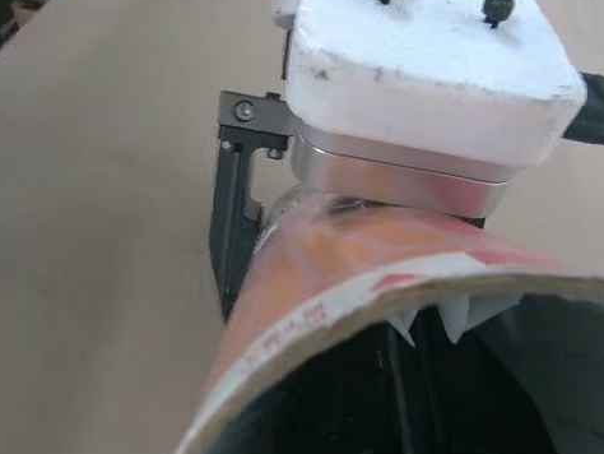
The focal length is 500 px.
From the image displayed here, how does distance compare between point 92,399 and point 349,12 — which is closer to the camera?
point 349,12

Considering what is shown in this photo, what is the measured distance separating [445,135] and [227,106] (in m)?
0.082

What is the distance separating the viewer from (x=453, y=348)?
0.067 meters

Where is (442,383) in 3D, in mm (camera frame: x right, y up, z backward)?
(18, -20, -62)

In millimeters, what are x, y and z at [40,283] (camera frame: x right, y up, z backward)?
(-97, -21, -194)

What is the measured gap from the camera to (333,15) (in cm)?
7.3

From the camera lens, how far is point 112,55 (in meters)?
0.293

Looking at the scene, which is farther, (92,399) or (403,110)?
(92,399)

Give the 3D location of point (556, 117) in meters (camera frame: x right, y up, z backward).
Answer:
(0.035, 0.015, -0.066)

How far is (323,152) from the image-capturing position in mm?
77

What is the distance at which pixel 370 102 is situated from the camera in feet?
0.224

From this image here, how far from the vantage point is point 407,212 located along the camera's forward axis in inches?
3.07

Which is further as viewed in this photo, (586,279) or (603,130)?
(603,130)

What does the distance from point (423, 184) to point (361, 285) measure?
33 millimetres

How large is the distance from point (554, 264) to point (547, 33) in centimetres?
4.6

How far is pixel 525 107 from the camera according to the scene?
0.216ft

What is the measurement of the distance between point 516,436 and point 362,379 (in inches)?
0.77

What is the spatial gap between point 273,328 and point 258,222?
0.345ft

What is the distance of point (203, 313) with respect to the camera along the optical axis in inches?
7.62

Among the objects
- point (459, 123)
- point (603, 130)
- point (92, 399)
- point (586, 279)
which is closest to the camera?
point (586, 279)

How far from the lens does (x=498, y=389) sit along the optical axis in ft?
0.203

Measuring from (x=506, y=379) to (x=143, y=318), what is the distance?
0.152 metres

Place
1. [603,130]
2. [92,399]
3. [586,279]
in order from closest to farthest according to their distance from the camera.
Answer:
1. [586,279]
2. [603,130]
3. [92,399]
